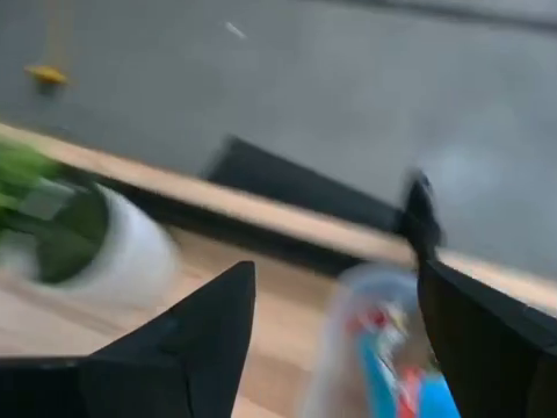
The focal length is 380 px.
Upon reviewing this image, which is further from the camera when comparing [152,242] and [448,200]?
[448,200]

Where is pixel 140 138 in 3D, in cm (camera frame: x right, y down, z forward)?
(-39.2, -20.2, 110.6)

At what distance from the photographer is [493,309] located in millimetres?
70

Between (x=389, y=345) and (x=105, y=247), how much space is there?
17.1 centimetres

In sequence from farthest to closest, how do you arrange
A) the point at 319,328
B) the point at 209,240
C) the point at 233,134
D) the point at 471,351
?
the point at 233,134, the point at 209,240, the point at 319,328, the point at 471,351

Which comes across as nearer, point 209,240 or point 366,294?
point 366,294

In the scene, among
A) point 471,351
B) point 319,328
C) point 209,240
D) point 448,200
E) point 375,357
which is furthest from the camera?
point 448,200

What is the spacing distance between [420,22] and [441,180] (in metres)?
0.515

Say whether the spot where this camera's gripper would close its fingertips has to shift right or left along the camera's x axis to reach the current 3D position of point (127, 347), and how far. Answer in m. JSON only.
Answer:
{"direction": "left", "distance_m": 0.042}

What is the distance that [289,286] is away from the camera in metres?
0.272

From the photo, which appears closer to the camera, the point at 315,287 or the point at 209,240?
the point at 315,287

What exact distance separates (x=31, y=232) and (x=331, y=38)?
1.090 meters

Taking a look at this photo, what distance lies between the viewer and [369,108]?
3.332 ft

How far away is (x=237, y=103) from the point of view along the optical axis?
1.096 metres

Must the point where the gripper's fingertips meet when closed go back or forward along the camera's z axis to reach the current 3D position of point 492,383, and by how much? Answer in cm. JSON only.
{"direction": "back", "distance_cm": 4.0}

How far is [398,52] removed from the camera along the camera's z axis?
3.493 feet

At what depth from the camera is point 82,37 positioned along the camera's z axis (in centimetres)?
131.5

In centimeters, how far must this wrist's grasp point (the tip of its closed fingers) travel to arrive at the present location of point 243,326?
3.3

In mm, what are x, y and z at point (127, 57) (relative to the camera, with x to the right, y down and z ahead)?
(-487, -489, 1244)

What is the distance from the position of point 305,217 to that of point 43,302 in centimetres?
21.6

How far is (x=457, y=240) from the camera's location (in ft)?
2.782

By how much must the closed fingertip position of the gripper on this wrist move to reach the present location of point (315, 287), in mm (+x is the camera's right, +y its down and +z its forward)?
(9, 37, 159)

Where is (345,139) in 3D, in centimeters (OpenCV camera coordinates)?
(17.9, -18.3, 99.3)

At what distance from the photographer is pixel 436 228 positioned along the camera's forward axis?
222mm

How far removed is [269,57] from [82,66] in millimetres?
621

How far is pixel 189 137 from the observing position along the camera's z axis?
1.080m

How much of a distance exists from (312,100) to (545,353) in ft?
3.463
